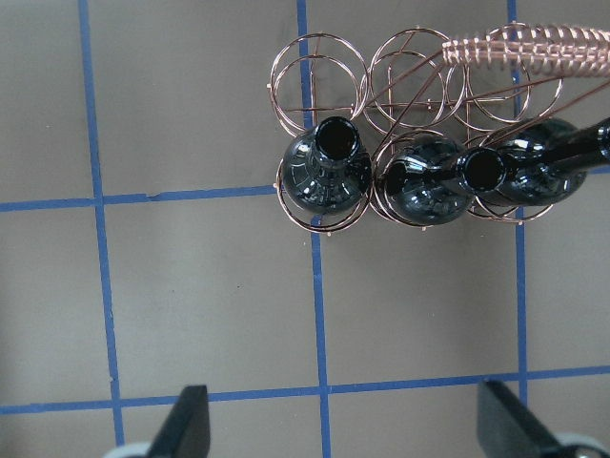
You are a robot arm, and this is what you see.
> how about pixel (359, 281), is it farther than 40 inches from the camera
Nope
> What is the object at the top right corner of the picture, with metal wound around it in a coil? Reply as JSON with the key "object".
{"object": "coil-wrapped handle"}
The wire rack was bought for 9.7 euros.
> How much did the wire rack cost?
The wire rack cost 9.7 euros.
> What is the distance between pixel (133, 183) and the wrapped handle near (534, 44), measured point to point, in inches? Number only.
17.1
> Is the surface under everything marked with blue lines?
Yes, blue lines cross it.
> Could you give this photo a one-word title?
Bottles
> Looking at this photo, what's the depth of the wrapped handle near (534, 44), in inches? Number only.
7.1
